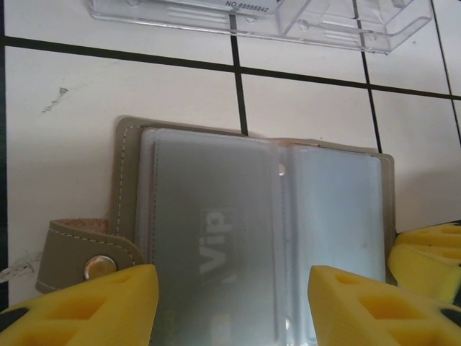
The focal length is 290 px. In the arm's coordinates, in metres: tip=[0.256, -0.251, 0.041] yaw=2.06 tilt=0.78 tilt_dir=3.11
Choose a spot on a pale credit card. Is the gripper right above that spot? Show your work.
Pale credit card: at (217, 249)
Going straight down, the gripper lands at: (207, 270)
Gap right in the picture ≈ 0.003 m
Gap up in the picture ≈ 0.008 m
Picture right, in the arm's axes = (cos(yaw), sin(yaw)) = (cos(2.06), sin(2.06)) = (-0.470, 0.883)
Picture up, in the arm's axes = (-sin(yaw), cos(yaw)) = (-0.883, -0.470)
Move = gap right · picture right + gap up · picture up = 0.003 · (-0.470, 0.883) + 0.008 · (-0.883, -0.470) = (-0.008, -0.001) m
Target = tip + move = (0.256, -0.251) + (-0.008, -0.001) = (0.248, -0.252) m
Length of the move = √((-0.008)² + (-0.001)²) = 0.008 m
Lined up (within 0.02 m)? 0.008 < 0.02, so yes
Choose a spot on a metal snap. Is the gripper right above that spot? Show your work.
Metal snap: at (98, 267)
Going straight down, the gripper lands at: (207, 270)
Gap right in the picture ≈ -0.041 m
Gap up in the picture ≈ 0.004 m
Picture right, in the arm's axes = (cos(yaw), sin(yaw)) = (cos(2.06), sin(2.06)) = (-0.470, 0.883)
Picture up, in the arm's axes = (-sin(yaw), cos(yaw)) = (-0.883, -0.470)
Move = gap right · picture right + gap up · picture up = -0.041 · (-0.470, 0.883) + 0.004 · (-0.883, -0.470) = (0.016, -0.038) m
Target = tip + move = (0.256, -0.251) + (0.016, -0.038) = (0.272, -0.289) m
Length of the move = √(0.016² + (-0.038)²) = 0.041 m
Lined up (within 0.02 m)? 0.041 ≥ 0.02, so no
